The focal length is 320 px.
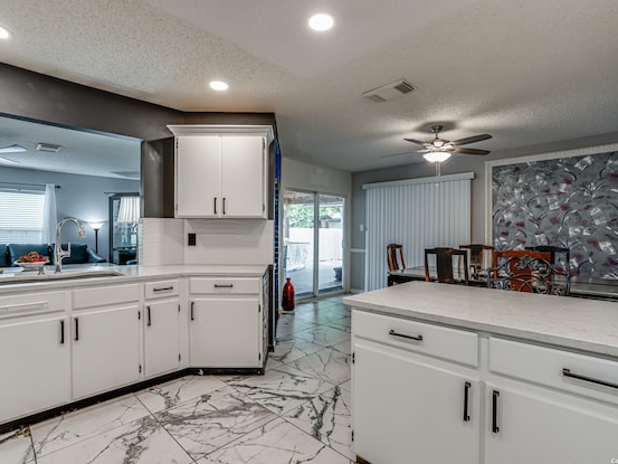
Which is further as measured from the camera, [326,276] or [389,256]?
[326,276]

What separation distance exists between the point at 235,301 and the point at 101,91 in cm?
208

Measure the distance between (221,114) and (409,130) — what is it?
7.08ft

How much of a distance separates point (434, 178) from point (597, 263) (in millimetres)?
2337

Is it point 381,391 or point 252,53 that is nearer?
point 381,391

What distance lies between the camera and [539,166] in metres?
4.48

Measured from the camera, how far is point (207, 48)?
2.09 m

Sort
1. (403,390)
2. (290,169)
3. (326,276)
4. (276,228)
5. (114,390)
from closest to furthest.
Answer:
1. (403,390)
2. (114,390)
3. (276,228)
4. (290,169)
5. (326,276)

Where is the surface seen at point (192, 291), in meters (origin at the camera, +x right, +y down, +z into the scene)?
(-0.96, 0.49, 2.64)

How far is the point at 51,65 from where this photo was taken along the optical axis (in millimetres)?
2253

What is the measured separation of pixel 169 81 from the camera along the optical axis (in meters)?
2.51

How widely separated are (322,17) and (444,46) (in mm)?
850

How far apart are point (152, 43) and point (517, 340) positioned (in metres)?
2.51

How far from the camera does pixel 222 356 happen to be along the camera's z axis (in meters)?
2.67

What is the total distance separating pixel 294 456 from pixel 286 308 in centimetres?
316

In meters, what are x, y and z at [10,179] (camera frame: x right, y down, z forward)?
(-5.66, -0.99, 5.97)

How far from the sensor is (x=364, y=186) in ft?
20.5

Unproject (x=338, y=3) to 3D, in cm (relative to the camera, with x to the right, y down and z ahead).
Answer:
(15, -118, 168)

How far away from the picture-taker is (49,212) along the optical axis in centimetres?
632

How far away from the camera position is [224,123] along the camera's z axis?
125 inches

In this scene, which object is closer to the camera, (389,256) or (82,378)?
(82,378)

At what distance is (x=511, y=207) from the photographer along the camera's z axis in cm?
468

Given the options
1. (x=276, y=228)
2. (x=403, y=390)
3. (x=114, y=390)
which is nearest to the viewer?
(x=403, y=390)
